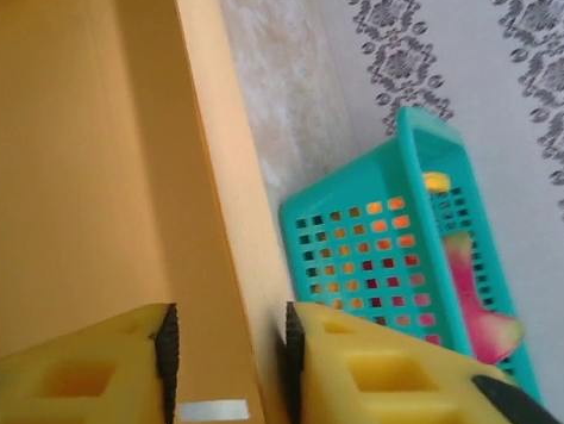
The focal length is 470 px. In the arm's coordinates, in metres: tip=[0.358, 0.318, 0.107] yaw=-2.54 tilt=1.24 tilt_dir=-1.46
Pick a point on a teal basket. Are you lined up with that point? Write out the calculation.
Teal basket: pixel (365, 229)
Going straight down, the gripper lands at: (233, 327)
Gap right in the picture ≈ 0.176 m
Gap up in the picture ≈ 0.083 m
Picture right, in the arm's axes = (cos(yaw), sin(yaw)) = (cos(-2.54), sin(-2.54)) = (-0.824, -0.566)
Picture up, in the arm's axes = (-sin(yaw), cos(yaw)) = (0.566, -0.824)
Move = gap right · picture right + gap up · picture up = 0.176 · (-0.824, -0.566) + 0.083 · (0.566, -0.824) = (-0.098, -0.168) m
New position = tip + move = (0.358, 0.318) + (-0.098, -0.168) = (0.260, 0.150) m
Distance to move = √((-0.098)² + (-0.168)²) = 0.194 m
Lined up (within 0.02 m)? 0.194 ≥ 0.02, so no
